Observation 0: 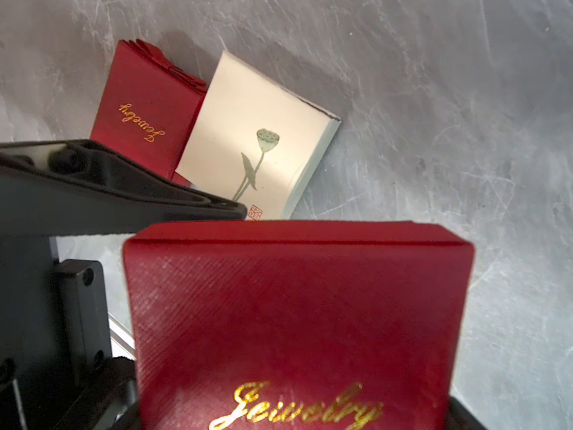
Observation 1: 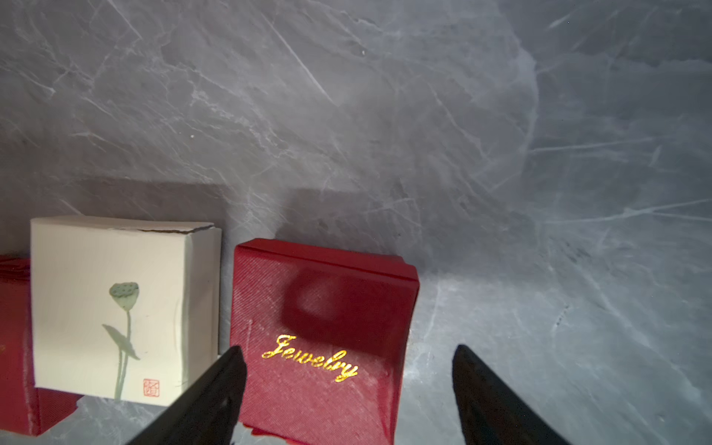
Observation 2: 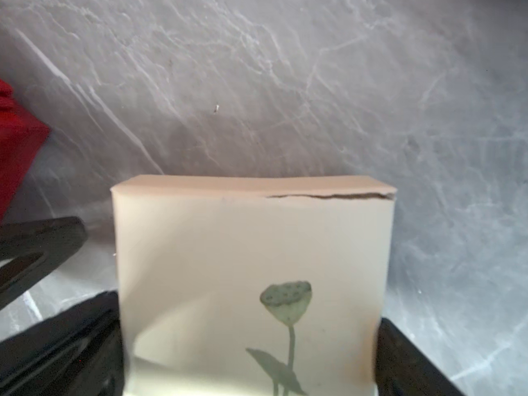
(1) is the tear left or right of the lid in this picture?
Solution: right
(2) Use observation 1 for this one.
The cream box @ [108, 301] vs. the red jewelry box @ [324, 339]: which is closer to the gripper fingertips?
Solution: the red jewelry box
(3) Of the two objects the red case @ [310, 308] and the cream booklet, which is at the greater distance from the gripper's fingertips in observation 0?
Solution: the cream booklet
